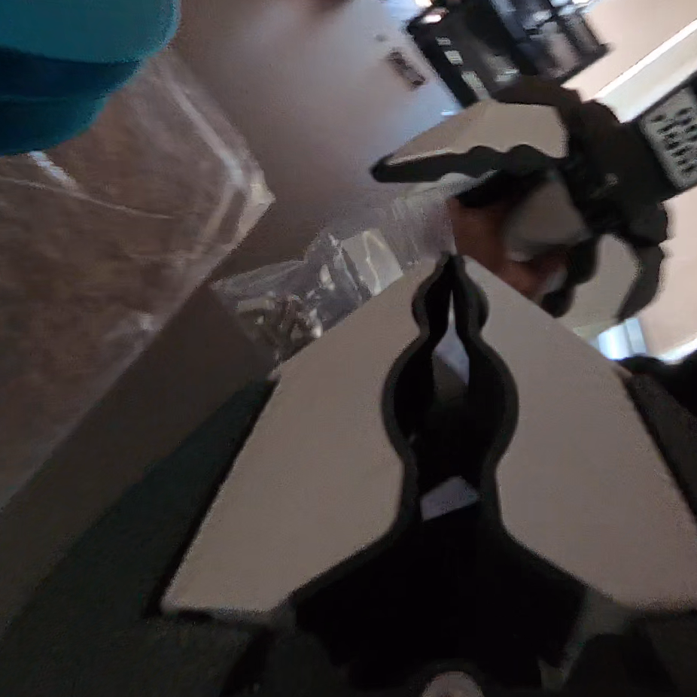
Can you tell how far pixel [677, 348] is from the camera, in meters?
I'd estimate 2.618 meters.
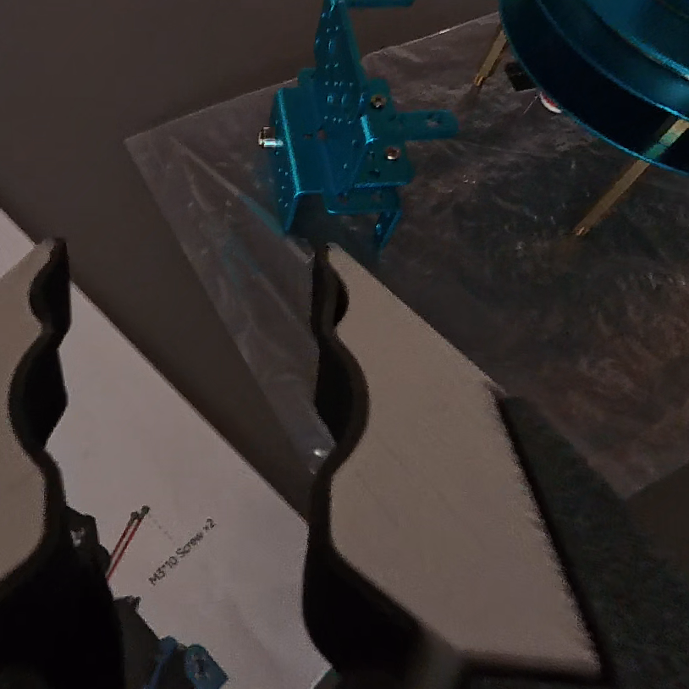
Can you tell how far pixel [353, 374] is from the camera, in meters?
I'd estimate 0.102 meters.
